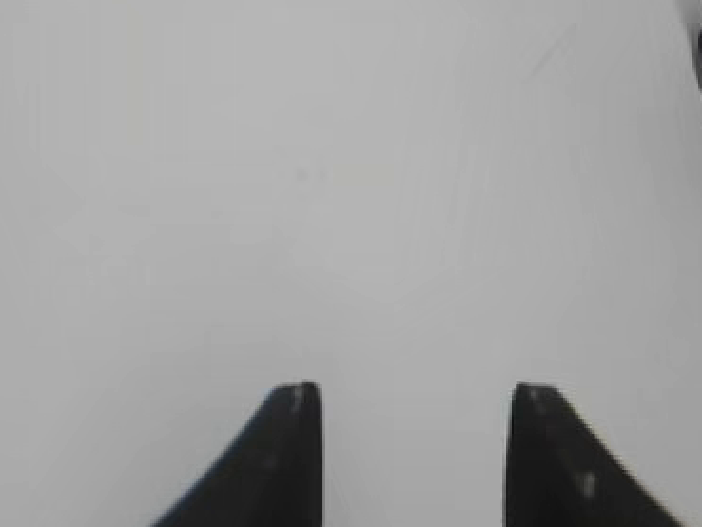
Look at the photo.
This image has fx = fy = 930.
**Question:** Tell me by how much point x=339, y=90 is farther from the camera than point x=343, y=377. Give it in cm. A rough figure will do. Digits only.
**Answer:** 11

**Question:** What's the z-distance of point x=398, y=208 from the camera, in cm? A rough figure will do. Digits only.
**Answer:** 44

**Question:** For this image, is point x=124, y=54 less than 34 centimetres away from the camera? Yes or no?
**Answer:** No

